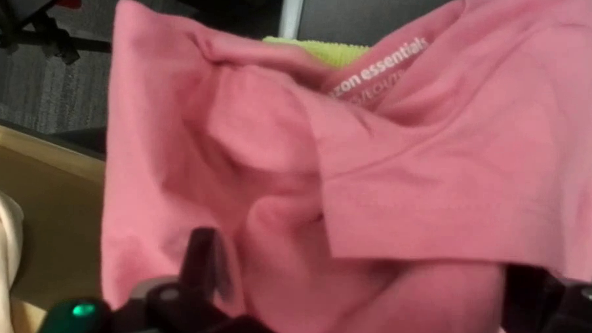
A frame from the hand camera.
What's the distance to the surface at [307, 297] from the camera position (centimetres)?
Its depth is about 13.8 centimetres.
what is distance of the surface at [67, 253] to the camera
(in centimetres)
Estimated at 41.8 centimetres.
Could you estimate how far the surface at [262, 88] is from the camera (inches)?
Close to 6.0 inches.
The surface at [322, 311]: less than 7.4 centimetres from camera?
no
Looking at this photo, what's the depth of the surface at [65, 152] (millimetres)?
Somewhere near 609 millimetres.
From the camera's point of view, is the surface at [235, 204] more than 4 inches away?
yes
